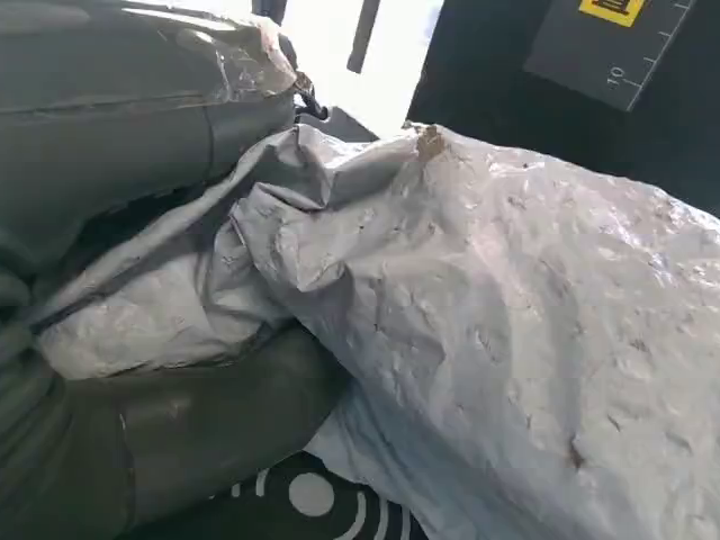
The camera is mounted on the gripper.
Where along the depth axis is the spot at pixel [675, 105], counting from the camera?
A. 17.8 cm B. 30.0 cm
A

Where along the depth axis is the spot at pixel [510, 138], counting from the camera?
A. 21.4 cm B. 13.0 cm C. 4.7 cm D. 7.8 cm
A

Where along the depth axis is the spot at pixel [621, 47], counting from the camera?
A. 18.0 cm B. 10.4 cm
A

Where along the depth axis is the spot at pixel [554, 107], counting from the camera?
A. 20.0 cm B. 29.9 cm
A

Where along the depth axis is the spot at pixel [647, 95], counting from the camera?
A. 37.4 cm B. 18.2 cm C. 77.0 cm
B

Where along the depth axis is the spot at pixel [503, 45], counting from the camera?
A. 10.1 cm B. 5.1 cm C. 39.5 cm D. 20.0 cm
D

